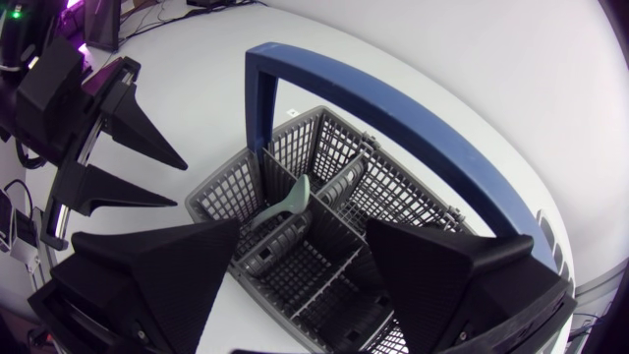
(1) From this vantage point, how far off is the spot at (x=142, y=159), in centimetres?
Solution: ~28.7 centimetres
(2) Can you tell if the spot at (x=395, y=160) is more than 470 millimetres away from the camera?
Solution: nope
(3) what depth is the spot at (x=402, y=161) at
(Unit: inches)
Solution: ~13.0 inches
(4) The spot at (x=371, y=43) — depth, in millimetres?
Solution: ~556 millimetres
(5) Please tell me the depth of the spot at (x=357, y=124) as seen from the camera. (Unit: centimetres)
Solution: ~36.2 centimetres
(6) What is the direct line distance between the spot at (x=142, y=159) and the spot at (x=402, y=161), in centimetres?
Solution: ~41.2 centimetres
